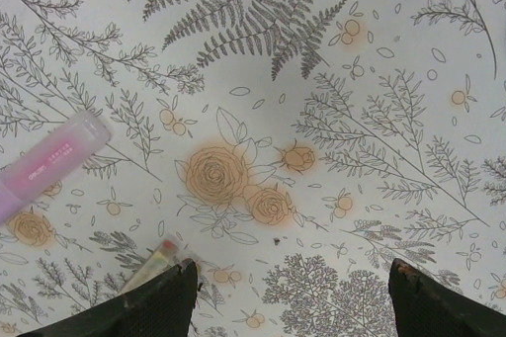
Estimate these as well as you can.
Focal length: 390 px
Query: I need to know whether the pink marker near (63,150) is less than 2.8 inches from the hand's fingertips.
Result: no
